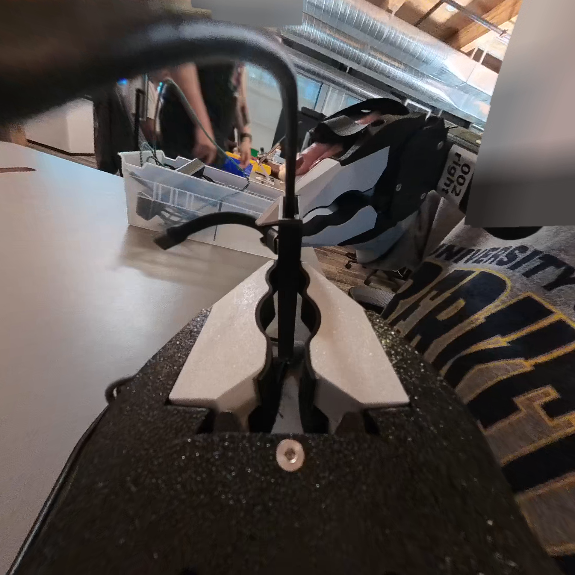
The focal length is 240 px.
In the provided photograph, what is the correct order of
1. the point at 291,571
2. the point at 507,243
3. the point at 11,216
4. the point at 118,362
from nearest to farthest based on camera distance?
the point at 291,571, the point at 118,362, the point at 507,243, the point at 11,216

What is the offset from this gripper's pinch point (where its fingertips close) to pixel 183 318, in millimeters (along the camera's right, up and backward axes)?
(-105, -46, -91)

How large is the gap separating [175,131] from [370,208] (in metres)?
0.93

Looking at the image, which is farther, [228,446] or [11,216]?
[11,216]

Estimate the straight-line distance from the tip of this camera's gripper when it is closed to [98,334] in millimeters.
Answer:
167

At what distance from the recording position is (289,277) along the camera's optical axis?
0.12 m

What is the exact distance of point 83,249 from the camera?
29.0cm

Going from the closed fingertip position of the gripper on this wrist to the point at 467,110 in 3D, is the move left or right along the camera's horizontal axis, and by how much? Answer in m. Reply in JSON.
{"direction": "right", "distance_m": 3.259}

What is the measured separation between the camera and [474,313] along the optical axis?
0.20 meters

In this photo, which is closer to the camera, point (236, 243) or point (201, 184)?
point (201, 184)

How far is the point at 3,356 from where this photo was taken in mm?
157

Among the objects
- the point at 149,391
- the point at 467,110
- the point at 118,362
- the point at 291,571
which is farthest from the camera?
the point at 467,110

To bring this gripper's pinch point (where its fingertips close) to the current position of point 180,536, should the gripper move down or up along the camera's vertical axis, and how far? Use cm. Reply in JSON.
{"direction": "down", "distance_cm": 5.6}

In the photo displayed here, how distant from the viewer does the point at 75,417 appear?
0.14 metres

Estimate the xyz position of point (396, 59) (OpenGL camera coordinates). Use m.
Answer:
(1.727, 3.618, -3.827)

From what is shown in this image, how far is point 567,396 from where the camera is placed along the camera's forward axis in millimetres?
136

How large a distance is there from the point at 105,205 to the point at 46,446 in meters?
0.42

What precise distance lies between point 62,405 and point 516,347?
29.5 cm

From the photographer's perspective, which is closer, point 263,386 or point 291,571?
point 291,571

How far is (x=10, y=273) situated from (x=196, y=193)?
230 mm

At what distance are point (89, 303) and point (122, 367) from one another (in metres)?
0.09

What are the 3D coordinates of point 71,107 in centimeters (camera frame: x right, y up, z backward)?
(-261.0, 216.6, -291.0)

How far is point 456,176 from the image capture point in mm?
189

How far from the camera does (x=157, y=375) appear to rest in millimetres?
70

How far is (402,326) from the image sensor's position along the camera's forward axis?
11.06 inches

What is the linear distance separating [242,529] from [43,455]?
149 millimetres

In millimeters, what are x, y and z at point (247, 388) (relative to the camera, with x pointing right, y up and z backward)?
(-11, -28, -68)
